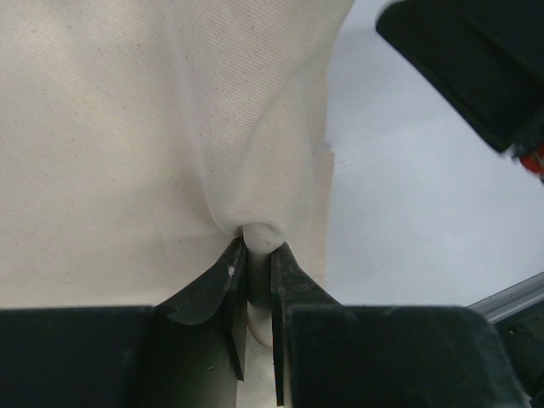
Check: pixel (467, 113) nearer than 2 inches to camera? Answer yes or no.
No

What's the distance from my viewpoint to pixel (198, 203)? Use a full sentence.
The estimated depth of pixel (198, 203) from the camera is 7.0 inches.

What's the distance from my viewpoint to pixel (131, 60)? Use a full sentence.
From the viewpoint of this photo, pixel (131, 60) is 5.6 inches away.

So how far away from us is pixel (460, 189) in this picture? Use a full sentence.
Along the camera's viewing axis, pixel (460, 189) is 12.5 inches out.

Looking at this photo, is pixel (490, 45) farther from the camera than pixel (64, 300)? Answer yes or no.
No

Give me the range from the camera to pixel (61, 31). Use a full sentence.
From the lens, pixel (61, 31) is about 5.4 inches away.

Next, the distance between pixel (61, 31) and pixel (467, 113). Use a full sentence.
The 3D distance between pixel (61, 31) and pixel (467, 113) comes to 6.7 inches.

